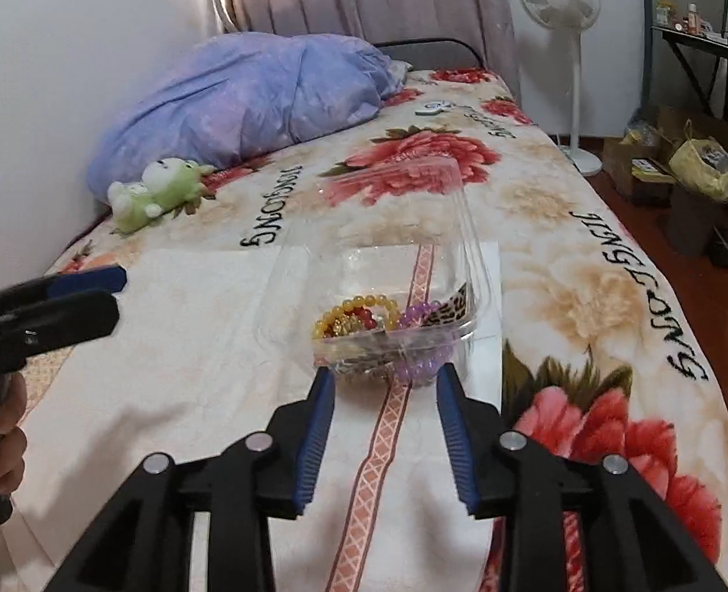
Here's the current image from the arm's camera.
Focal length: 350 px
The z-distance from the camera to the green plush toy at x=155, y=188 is 59.4 cm.
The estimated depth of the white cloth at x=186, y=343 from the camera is 34.1 cm.
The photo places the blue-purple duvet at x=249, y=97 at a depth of 69.7 cm.
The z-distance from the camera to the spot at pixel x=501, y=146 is 56.7 cm.
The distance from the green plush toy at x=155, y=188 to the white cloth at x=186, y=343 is 43.4 cm.
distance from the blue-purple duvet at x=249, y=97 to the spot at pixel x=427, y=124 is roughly 42.2 cm
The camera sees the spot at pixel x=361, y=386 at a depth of 25.8 cm.
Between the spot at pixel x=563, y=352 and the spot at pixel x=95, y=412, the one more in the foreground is the spot at pixel x=563, y=352.
